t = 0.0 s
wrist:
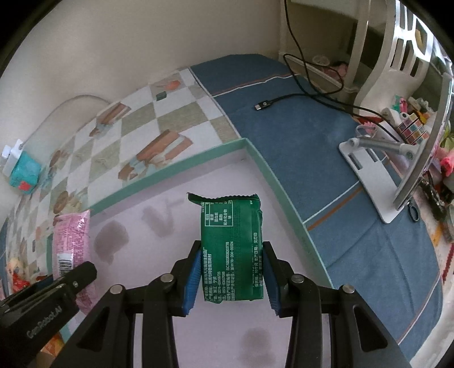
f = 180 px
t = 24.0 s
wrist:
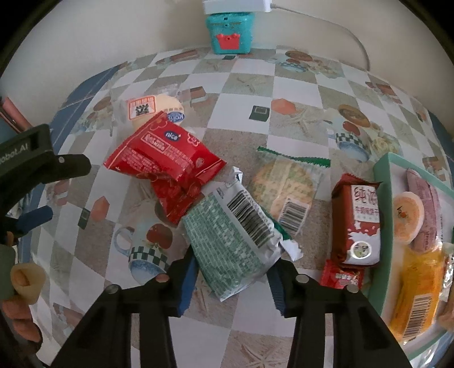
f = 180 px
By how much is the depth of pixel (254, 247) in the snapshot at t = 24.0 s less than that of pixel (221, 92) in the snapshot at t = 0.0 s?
14.5 centimeters
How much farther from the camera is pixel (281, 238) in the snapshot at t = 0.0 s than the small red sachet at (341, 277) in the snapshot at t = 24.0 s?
3.9 centimeters
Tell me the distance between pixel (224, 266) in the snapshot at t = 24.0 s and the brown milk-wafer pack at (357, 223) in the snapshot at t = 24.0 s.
~10.2 centimeters
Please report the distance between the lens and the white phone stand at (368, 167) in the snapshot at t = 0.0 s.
~16.2 centimeters
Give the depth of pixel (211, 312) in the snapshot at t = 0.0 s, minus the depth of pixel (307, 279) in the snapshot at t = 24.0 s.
4.7 centimeters
